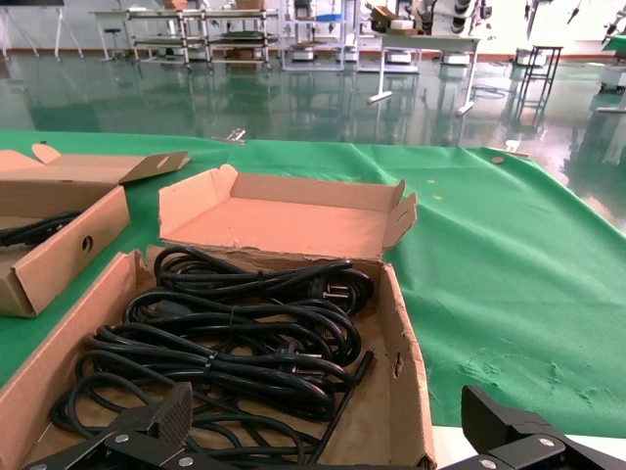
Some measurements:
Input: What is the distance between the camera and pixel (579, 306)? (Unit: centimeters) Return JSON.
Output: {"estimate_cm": 34.5}
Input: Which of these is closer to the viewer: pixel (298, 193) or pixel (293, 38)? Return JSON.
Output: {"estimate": "pixel (298, 193)"}
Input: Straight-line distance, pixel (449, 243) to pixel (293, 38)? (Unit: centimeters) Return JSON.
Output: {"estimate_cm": 512.4}
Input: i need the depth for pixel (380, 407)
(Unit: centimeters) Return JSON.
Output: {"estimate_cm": 25.6}
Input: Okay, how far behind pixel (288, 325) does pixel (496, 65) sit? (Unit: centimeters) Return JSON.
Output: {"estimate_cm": 422.2}
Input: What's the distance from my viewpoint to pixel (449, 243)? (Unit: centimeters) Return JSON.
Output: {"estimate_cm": 43.5}
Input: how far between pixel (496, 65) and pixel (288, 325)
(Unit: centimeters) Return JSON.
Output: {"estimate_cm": 519.4}
